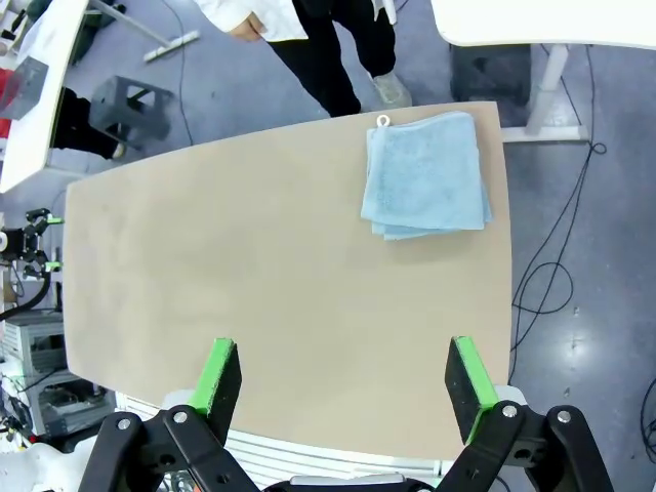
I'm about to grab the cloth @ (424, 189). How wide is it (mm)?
Approx. 182 mm
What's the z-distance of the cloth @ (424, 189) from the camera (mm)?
Approx. 558 mm
